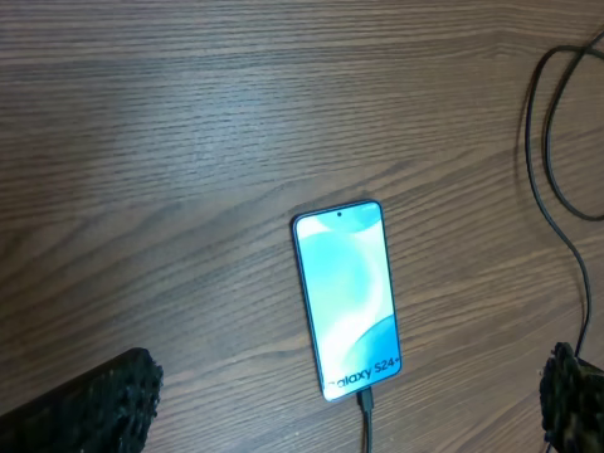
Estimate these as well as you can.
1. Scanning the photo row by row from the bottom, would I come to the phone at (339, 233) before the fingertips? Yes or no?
No
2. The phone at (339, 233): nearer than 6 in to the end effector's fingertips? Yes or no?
No
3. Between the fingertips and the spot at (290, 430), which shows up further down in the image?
The spot at (290, 430)
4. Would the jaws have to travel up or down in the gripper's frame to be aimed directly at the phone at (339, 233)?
Down
